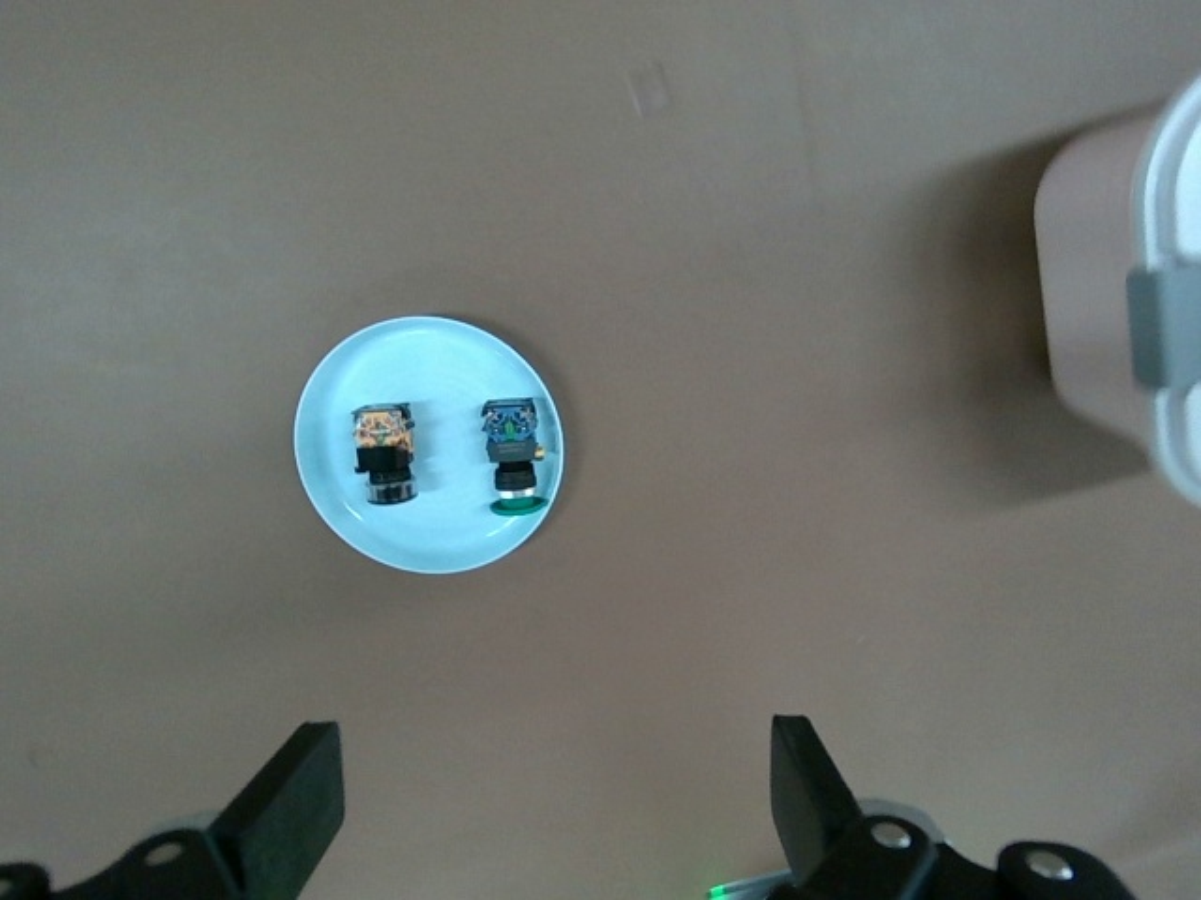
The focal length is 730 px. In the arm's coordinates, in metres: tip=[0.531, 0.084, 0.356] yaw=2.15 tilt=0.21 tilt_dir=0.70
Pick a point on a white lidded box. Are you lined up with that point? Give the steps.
White lidded box: pixel (1145, 282)
Going straight down, the gripper lands at: (577, 396)
Error right in the picture ≈ 0.289 m
Error up in the picture ≈ 0.082 m
Picture right, in the arm's axes = (cos(yaw), sin(yaw)) = (cos(2.15), sin(2.15)) = (-0.547, 0.837)
Picture up, in the arm's axes = (-sin(yaw), cos(yaw)) = (-0.837, -0.547)
Move = error right × picture right + error up × picture up = 0.289 × (-0.547, 0.837) + 0.082 × (-0.837, -0.547) = (-0.227, 0.197) m
Target = tip + move = (0.531, 0.084) + (-0.227, 0.197) = (0.304, 0.281) m
Length of the move = √((-0.227)² + 0.197²) = 0.301 m
Lined up (within 0.02 m)? 0.301 ≥ 0.02, so no
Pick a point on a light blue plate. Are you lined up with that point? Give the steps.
Light blue plate: pixel (434, 359)
Going straight down, the gripper lands at: (577, 396)
Error right in the picture ≈ -0.098 m
Error up in the picture ≈ 0.029 m
Picture right, in the arm's axes = (cos(yaw), sin(yaw)) = (cos(2.15), sin(2.15)) = (-0.547, 0.837)
Picture up, in the arm's axes = (-sin(yaw), cos(yaw)) = (-0.837, -0.547)
Move = error right × picture right + error up × picture up = -0.098 × (-0.547, 0.837) + 0.029 × (-0.837, -0.547) = (0.029, -0.098) m
Target = tip + move = (0.531, 0.084) + (0.029, -0.098) = (0.560, -0.014) m
Length of the move = √(0.029² + (-0.098)²) = 0.102 m
Lined up (within 0.02 m)? 0.102 ≥ 0.02, so no
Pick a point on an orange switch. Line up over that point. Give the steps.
Orange switch: pixel (385, 452)
Going straight down, the gripper lands at: (577, 396)
Error right in the picture ≈ -0.130 m
Error up in the picture ≈ -0.029 m
Picture right, in the arm's axes = (cos(yaw), sin(yaw)) = (cos(2.15), sin(2.15)) = (-0.547, 0.837)
Picture up, in the arm's axes = (-sin(yaw), cos(yaw)) = (-0.837, -0.547)
Move = error right × picture right + error up × picture up = -0.130 × (-0.547, 0.837) + (-0.029) × (-0.837, -0.547) = (0.095, -0.093) m
Target = tip + move = (0.531, 0.084) + (0.095, -0.093) = (0.626, -0.009) m
Length of the move = √(0.095² + (-0.093)²) = 0.133 m
Lined up to begin with (within 0.02 m)? 0.133 ≥ 0.02, so no
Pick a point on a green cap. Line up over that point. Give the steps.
Green cap: pixel (516, 507)
Going straight down, the gripper lands at: (577, 396)
Error right in the picture ≈ -0.044 m
Error up in the picture ≈ -0.073 m
Picture right, in the arm's axes = (cos(yaw), sin(yaw)) = (cos(2.15), sin(2.15)) = (-0.547, 0.837)
Picture up, in the arm's axes = (-sin(yaw), cos(yaw)) = (-0.837, -0.547)
Move = error right × picture right + error up × picture up = -0.044 × (-0.547, 0.837) + (-0.073) × (-0.837, -0.547) = (0.085, 0.003) m
Target = tip + move = (0.531, 0.084) + (0.085, 0.003) = (0.616, 0.087) m
Length of the move = √(0.085² + 0.003²) = 0.085 m
Lined up to begin with (within 0.02 m)? 0.085 ≥ 0.02, so no
